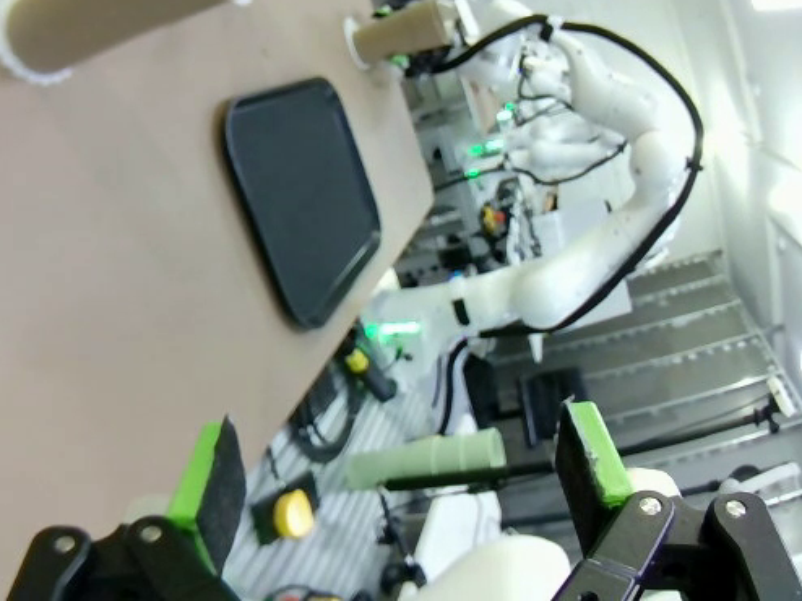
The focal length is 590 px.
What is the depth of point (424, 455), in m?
0.87
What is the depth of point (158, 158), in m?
0.48
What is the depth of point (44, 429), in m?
0.31
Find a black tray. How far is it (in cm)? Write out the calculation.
Location: (294, 161)
Opposite edges: (270, 91), (342, 298)
Span in the image = √((342 - 270)² + (298 - 91)²) = 219 px
Physical span ≈ 26.3 cm
Distance = focal length · physical span / span in the image = 590 · 26.3 / 219 = 70.9 cm
